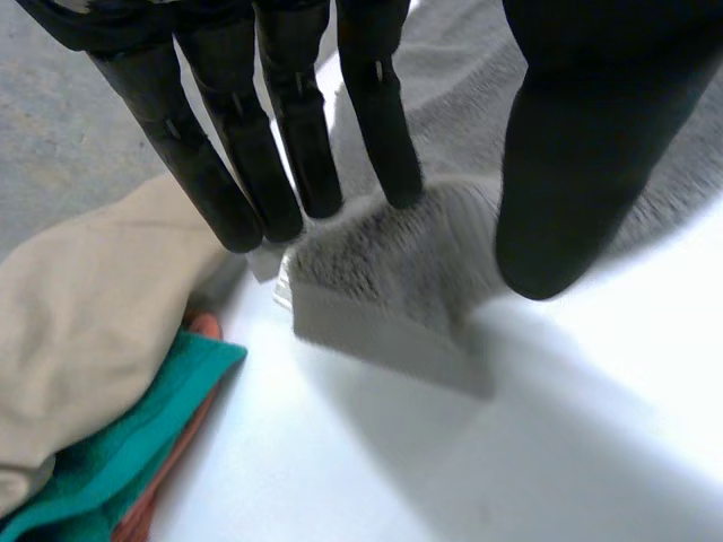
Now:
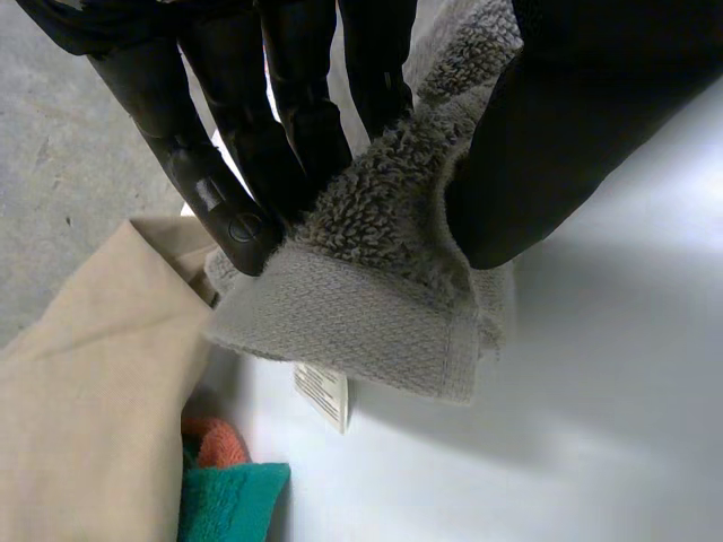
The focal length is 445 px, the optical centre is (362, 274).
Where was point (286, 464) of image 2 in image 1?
[246, 348]
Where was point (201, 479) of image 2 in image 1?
[188, 336]
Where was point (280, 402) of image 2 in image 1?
[256, 310]
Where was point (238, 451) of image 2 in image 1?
[216, 334]
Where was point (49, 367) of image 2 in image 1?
[119, 230]
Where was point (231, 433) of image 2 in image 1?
[215, 321]
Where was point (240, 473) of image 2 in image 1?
[213, 342]
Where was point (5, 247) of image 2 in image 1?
[89, 149]
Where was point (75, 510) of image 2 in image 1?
[112, 316]
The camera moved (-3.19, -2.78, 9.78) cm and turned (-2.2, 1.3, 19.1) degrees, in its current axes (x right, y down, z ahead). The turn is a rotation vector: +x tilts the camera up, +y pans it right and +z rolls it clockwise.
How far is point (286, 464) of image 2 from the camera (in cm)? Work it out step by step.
In image 1: (246, 348)
Lens distortion: small
Corrected for the turn = (246, 348) rotated by (2.2, -1.3, -19.1) degrees = (264, 367)
Shift in y = 367 − 464 = -97 px
Pixels from centre = 367 − 274 = 93 px
Depth = (focal length × move down − pixels from centre × move ahead) / shift = (445 × (-2.78) − 93 × 9.78) / (-97) = (-1237.1 − 909.54) / (-97) = -2146.64 / (-97) = 22.1 cm
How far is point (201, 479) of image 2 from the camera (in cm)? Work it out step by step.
In image 1: (188, 336)
Lens distortion: small
Corrected for the turn = (188, 336) rotated by (2.2, -1.3, -19.1) degrees = (205, 375)
Shift in y = 375 − 479 = -104 px
Pixels from centre = 375 − 274 = 101 px
Depth = (focal length × move down − pixels from centre × move ahead) / shift = (445 × (-2.78) − 101 × 9.78) / (-104) = (-1237.1 − 987.78) / (-104) = -2224.88 / (-104) = 21.4 cm
